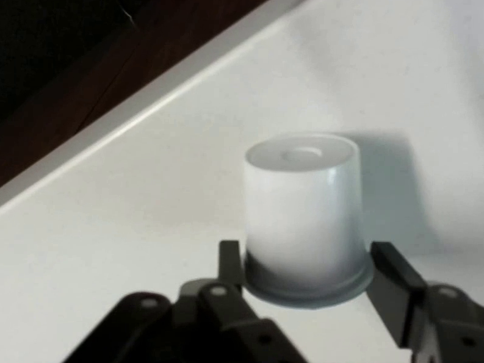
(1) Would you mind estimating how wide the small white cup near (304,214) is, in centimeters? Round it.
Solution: About 4 centimeters.
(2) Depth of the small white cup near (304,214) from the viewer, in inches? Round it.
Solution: About 5 inches.
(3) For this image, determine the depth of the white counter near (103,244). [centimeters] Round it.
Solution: About 20 centimeters.
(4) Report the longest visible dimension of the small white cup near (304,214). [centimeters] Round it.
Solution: About 6 centimeters.
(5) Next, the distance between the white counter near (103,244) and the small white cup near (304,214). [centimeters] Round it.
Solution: About 10 centimeters.
